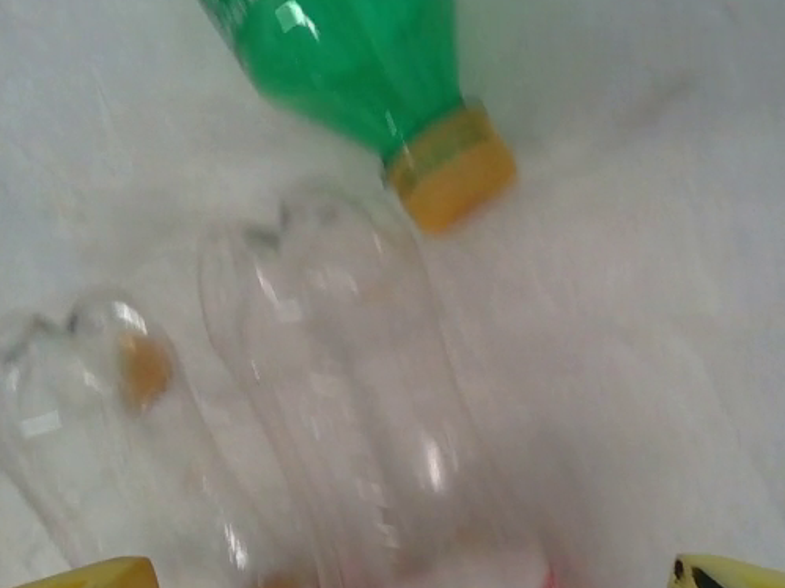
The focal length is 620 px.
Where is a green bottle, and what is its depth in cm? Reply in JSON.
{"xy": [354, 54], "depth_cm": 14.1}
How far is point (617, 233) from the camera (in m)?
0.181
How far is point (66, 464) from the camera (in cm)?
23.9
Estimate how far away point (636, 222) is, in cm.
18.0
